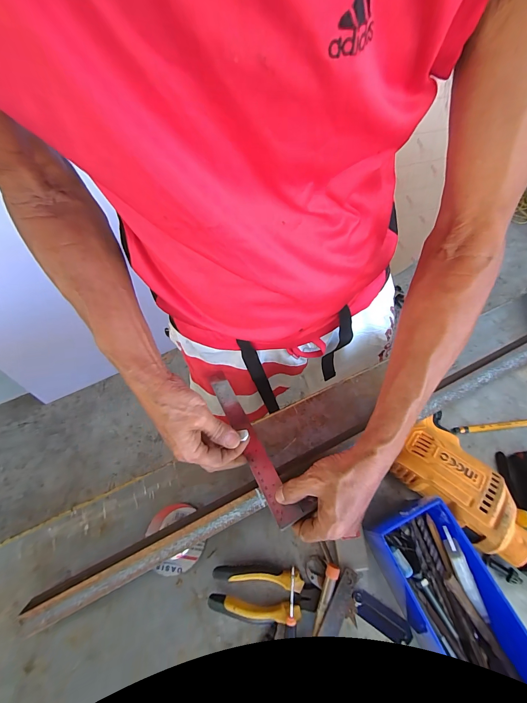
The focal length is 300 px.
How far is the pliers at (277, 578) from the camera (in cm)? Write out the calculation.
Edge pixels: (210, 594), (316, 606)
True span across the line of sight ≈ 12.4 cm
Span in the image = √((316 - 210)² + (606 - 594)²) = 107 px
Distance from the camera = focal length × true span / span in the image = 300 × 12.4 / 107 = 34.8 cm
